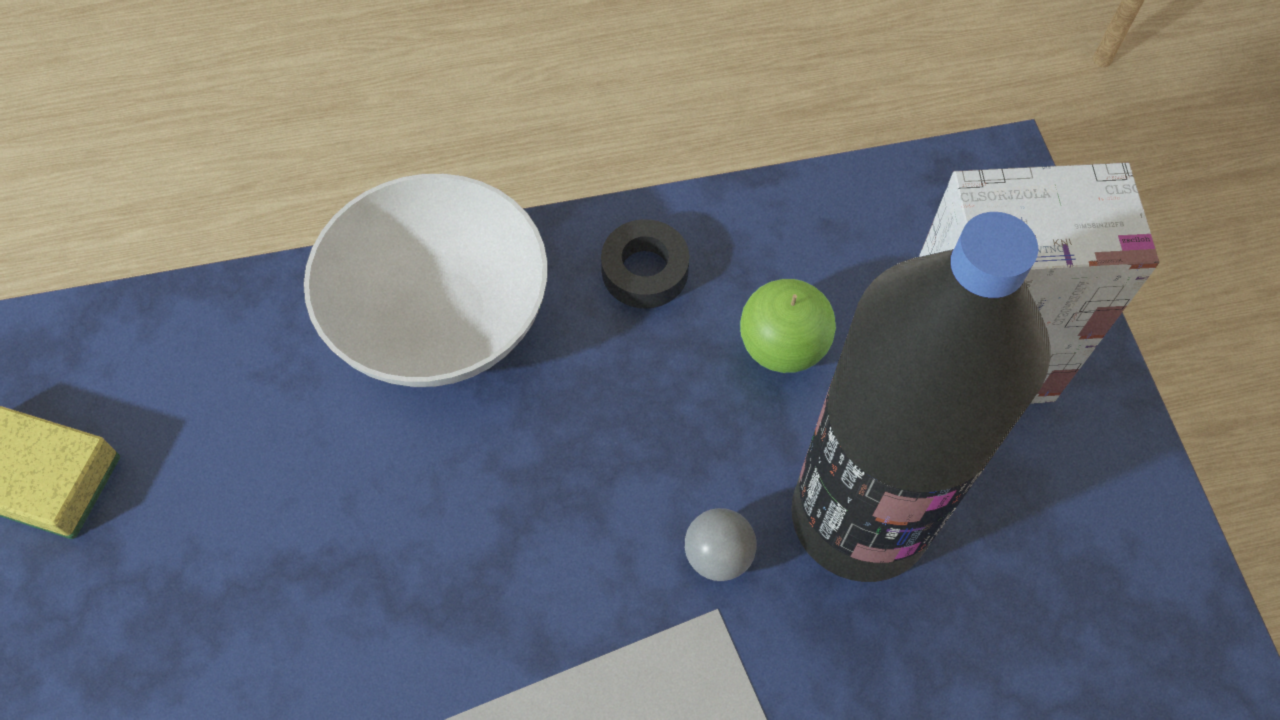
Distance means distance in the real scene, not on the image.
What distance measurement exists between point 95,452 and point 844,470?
0.45 m

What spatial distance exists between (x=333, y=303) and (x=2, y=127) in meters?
1.21

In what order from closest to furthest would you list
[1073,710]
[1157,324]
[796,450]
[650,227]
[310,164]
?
1. [1073,710]
2. [796,450]
3. [650,227]
4. [1157,324]
5. [310,164]

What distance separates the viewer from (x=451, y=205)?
800mm

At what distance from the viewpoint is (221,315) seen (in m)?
0.80

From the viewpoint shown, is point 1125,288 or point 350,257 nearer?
point 1125,288

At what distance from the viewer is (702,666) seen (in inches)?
27.19

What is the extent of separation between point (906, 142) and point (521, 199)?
86.5 cm

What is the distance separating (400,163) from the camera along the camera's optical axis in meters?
1.67

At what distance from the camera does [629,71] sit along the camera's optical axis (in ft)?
5.74

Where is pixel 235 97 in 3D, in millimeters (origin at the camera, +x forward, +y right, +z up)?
(1727, -593, 385)

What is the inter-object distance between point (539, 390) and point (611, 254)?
0.346ft

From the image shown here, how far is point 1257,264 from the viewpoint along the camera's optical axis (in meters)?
1.60

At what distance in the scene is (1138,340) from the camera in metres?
1.55

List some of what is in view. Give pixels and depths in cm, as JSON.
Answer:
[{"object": "bowl", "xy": [426, 279], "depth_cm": 80.5}, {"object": "bottle", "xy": [921, 399], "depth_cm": 50.4}]

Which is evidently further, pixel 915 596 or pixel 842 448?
pixel 915 596

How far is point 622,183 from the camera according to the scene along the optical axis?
65.34 inches

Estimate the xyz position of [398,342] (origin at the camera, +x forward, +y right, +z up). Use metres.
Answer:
(0.783, -0.160, 0.012)
